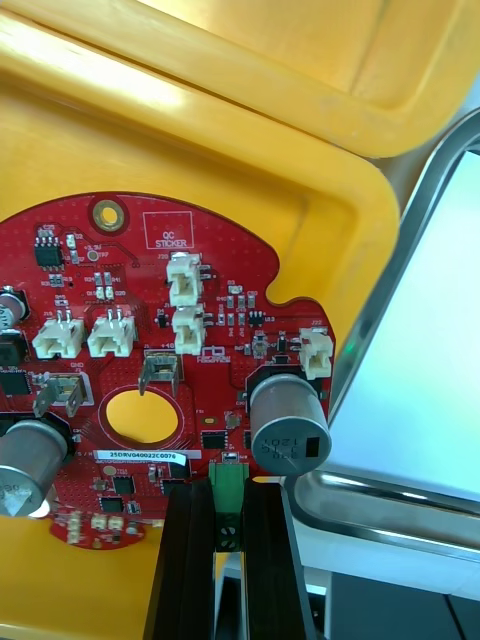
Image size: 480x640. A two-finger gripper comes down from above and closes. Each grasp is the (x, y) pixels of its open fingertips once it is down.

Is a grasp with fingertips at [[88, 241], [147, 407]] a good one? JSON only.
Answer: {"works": true}

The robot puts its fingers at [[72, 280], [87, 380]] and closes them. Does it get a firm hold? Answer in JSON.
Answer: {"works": true}

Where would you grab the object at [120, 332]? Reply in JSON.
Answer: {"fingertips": [[78, 279], [100, 380]]}

